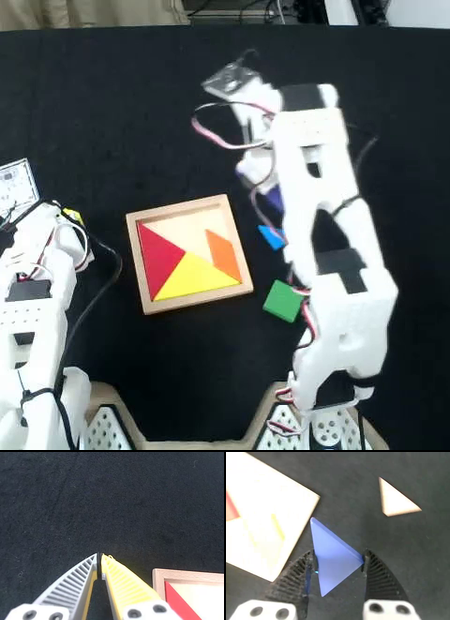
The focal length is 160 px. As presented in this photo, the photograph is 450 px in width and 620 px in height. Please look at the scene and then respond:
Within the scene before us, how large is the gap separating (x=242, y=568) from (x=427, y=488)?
0.764ft

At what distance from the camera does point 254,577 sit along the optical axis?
0.203 m

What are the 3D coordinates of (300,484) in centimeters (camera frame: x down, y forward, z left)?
(-5.0, 16.1, 3.6)

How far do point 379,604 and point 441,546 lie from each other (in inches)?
6.55

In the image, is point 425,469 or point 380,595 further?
point 425,469

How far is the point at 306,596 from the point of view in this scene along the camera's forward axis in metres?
0.089

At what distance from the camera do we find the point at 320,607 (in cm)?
23.1

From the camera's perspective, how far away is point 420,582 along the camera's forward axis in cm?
21.9

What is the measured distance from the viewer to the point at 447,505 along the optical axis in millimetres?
180

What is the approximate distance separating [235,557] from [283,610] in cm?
14.8

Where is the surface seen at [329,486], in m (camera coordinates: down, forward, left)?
(-0.049, 0.166, 0.007)

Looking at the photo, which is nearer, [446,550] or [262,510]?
[262,510]

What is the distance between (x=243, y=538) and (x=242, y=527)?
0.044ft

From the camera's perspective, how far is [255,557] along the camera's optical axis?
189 mm

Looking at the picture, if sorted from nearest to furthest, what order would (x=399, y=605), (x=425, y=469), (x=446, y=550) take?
(x=399, y=605) → (x=425, y=469) → (x=446, y=550)

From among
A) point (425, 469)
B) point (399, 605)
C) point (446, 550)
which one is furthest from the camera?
point (446, 550)

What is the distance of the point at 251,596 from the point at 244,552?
68 millimetres

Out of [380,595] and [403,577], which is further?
[403,577]

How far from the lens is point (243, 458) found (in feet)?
0.494

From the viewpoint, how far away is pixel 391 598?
0.269 feet

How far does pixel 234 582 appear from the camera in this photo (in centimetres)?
20.4

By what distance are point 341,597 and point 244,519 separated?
15.9 cm

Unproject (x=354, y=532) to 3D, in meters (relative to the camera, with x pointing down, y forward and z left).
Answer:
(-0.002, 0.187, -0.022)
